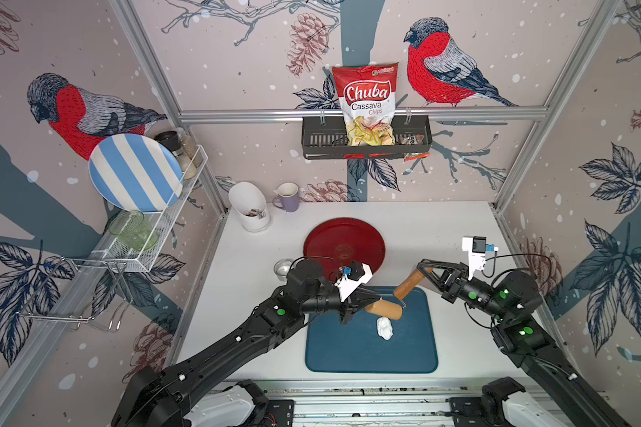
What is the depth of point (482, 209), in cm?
123.0
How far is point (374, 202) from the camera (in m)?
1.263
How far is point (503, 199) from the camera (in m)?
1.230
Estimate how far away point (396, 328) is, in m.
0.888
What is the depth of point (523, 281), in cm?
54.5
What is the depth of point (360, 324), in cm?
90.2
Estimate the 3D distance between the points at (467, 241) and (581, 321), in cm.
55.8
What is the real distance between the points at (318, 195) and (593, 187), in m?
0.918
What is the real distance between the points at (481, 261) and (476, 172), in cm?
69.3
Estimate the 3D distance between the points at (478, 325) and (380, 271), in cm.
42.5
